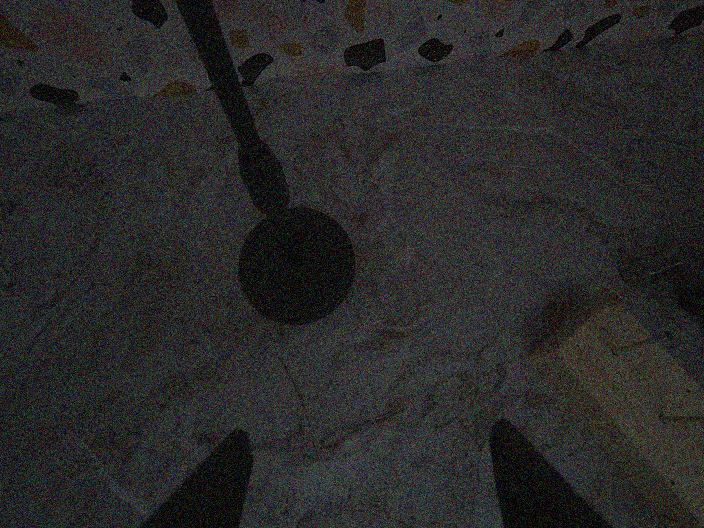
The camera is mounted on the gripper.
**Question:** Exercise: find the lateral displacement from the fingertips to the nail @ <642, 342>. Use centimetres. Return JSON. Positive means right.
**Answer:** {"right_cm": 22.9}

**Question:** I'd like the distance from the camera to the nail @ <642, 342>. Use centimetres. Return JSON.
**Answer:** {"estimate_cm": 24.0}

